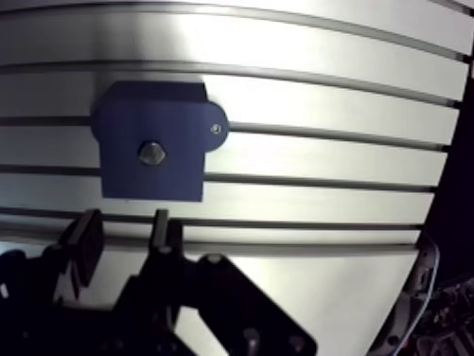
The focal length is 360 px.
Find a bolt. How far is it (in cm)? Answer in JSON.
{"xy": [151, 150], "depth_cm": 24.2}
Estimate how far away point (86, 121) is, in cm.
31.3
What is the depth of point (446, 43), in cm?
26.6
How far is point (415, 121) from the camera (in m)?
0.30
